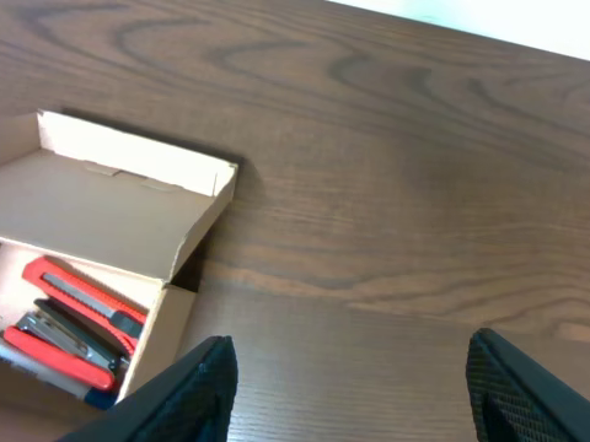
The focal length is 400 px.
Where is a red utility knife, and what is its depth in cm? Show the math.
Position in the image: (64, 362)
Endpoints: (4, 334), (112, 385)
Size in pixels = sqrt((112 - 4)^2 + (385 - 334)^2) = 119 px
Real size ≈ 10.1 cm
Depth = focal length * real size / size in pixels = 400 * 10.1 / 119 = 33.9 cm
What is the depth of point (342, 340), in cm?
39.3
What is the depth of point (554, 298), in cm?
43.1
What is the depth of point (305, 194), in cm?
42.2
